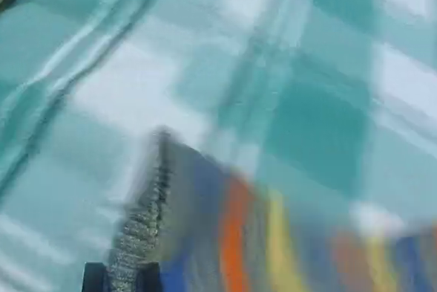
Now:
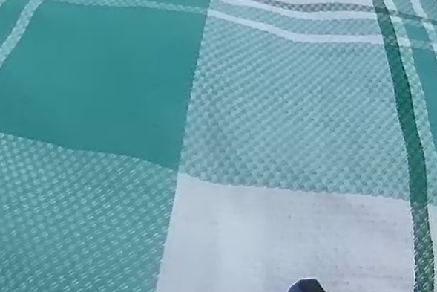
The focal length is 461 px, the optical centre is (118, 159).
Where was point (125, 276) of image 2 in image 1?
out of view
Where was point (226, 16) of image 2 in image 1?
out of view
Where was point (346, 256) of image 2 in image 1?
out of view
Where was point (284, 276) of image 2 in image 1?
out of view
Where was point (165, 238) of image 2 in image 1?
out of view
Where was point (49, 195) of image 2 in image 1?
out of view
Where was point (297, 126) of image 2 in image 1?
out of view
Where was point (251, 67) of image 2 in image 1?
out of view
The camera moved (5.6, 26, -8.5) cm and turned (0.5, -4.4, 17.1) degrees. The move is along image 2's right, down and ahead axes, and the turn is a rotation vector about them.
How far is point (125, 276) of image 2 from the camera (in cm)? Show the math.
In image 1: out of view, so can't triangulate
Estimated depth ≈ 12.4 cm
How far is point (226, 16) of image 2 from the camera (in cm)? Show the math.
In image 1: out of view, so can't triangulate
Estimated depth ≈ 18.0 cm
